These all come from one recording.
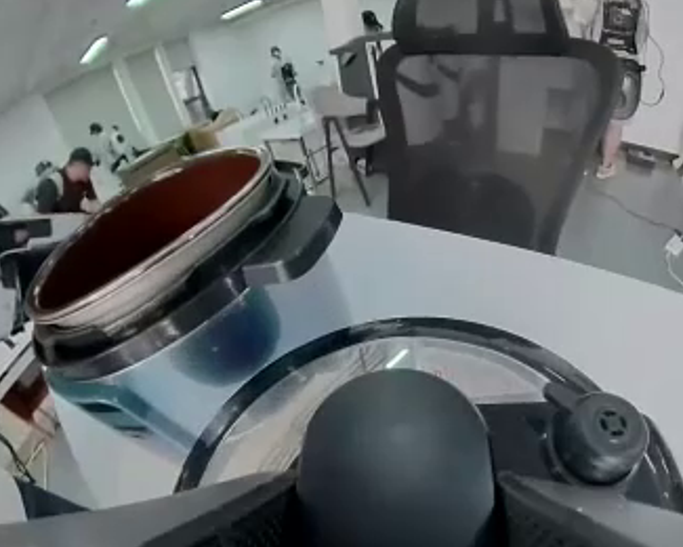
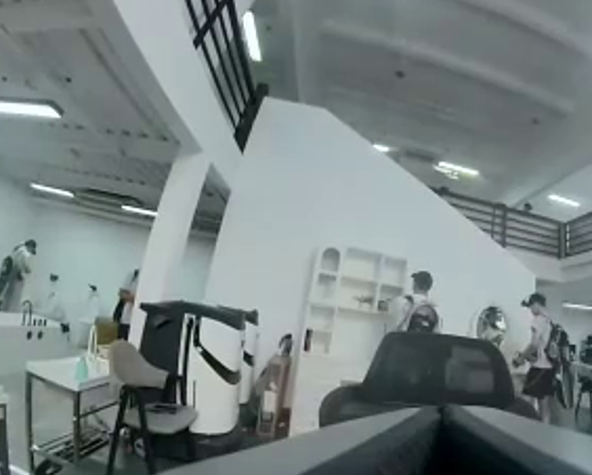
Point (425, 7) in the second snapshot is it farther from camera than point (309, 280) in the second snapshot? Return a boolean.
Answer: True
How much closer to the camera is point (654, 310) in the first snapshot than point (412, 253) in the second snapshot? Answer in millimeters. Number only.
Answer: 3249
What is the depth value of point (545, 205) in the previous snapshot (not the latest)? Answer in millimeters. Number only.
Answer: 544
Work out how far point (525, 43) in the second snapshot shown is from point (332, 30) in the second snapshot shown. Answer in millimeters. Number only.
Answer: 3524
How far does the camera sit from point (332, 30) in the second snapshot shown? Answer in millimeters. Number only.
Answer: 5537
